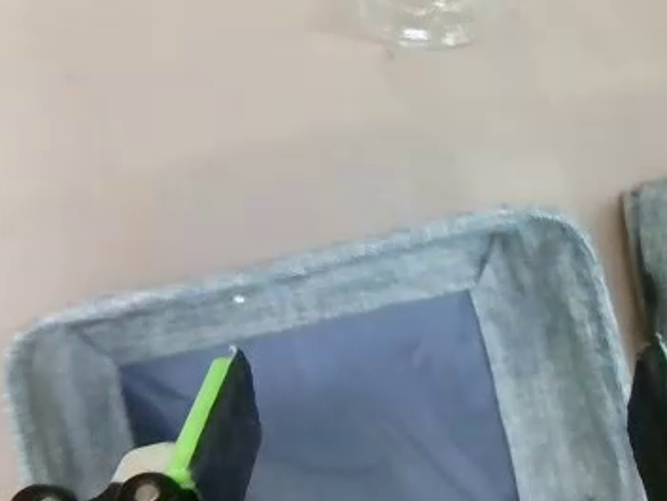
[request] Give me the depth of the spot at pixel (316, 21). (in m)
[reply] 0.399
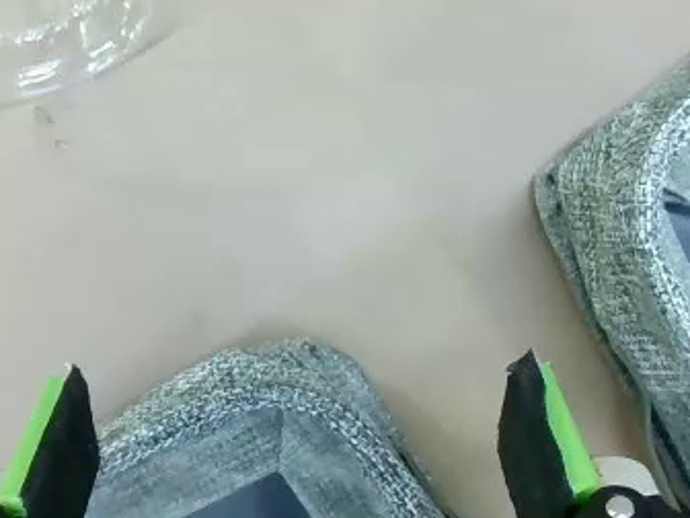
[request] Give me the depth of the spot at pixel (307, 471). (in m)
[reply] 0.231
